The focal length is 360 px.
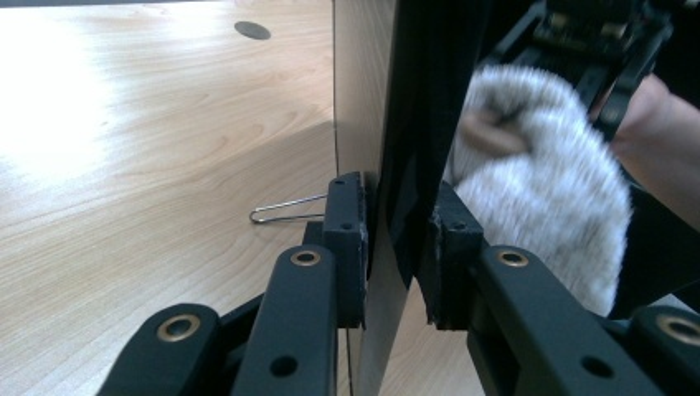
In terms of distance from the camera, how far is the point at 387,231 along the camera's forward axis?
85mm

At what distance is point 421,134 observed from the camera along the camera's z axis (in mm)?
71

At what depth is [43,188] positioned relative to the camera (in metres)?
0.237

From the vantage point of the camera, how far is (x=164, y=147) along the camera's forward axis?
0.296 metres

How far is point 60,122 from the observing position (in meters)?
0.277

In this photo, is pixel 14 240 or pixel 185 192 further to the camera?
pixel 185 192

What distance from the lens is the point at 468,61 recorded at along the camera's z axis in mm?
62

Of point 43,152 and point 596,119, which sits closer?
point 596,119

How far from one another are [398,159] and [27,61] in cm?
38.8

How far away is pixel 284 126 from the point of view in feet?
1.211

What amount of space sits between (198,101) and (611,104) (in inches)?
13.05

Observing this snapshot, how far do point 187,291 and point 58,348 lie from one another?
6.6 cm

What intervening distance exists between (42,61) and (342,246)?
381mm

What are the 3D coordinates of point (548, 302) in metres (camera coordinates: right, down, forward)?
(0.034, 0.018, 0.061)

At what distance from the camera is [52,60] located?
31.9cm

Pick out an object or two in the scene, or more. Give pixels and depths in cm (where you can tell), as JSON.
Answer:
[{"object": "cloth", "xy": [545, 198]}, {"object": "board", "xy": [388, 124], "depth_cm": 7.1}]

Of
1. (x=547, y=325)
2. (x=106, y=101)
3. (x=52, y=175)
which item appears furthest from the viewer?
(x=106, y=101)

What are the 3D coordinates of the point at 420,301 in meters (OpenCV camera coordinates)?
(0.054, 0.080, 0.279)
